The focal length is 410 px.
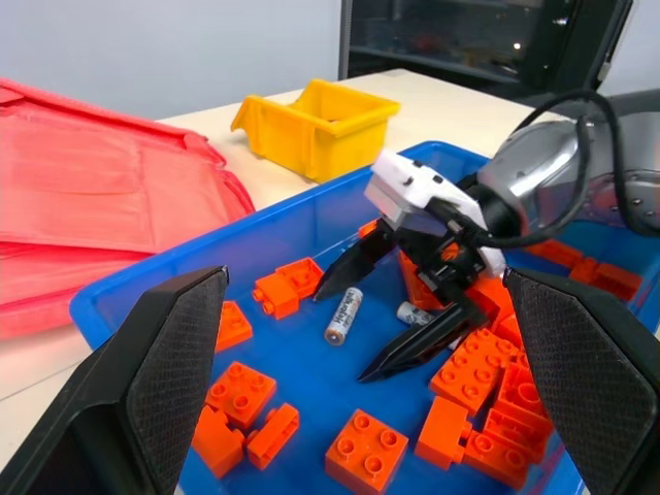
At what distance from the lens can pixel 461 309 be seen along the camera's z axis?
0.241m

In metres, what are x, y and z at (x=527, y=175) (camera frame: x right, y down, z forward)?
(0.117, -0.044, 0.237)

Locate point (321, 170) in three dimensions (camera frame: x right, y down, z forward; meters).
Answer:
(-0.009, -0.087, 0.446)

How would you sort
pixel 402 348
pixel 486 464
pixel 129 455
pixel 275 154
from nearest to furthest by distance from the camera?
1. pixel 129 455
2. pixel 486 464
3. pixel 402 348
4. pixel 275 154

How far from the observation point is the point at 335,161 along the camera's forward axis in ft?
1.430

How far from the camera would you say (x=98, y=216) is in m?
0.294

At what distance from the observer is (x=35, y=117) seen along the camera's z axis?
415 mm

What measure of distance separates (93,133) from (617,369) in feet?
1.307

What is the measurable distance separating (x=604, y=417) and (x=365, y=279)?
0.836ft

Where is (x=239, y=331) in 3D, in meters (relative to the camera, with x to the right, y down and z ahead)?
(-0.058, 0.053, 0.262)

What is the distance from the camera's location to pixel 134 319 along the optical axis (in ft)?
0.228

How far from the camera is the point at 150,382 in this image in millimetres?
62

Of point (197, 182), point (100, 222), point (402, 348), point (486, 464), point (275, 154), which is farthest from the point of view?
point (275, 154)

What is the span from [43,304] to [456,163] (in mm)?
363

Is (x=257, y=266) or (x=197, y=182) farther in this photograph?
(x=197, y=182)

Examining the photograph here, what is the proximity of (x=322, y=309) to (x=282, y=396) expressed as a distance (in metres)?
0.074

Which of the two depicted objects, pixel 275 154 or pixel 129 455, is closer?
pixel 129 455

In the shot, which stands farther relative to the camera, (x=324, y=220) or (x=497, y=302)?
(x=324, y=220)

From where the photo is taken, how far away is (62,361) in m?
0.252

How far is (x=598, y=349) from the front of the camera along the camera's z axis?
6.7cm

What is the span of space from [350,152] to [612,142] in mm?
273

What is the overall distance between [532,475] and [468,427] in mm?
35

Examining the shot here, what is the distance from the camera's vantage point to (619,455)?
0.201 feet
